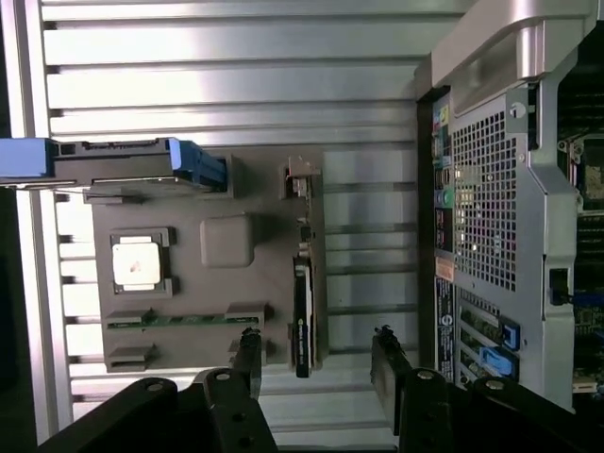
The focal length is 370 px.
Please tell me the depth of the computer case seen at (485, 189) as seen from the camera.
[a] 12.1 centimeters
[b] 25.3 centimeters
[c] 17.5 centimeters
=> [b]
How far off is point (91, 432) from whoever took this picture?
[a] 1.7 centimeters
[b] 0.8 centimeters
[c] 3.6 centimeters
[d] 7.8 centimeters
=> [d]
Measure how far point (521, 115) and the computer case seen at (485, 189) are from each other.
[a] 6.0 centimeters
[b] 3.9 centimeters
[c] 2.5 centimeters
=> [a]
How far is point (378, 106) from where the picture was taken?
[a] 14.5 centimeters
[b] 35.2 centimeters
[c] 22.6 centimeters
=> [b]
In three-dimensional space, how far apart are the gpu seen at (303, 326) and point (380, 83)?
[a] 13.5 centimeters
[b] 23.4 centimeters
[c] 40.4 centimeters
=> [b]
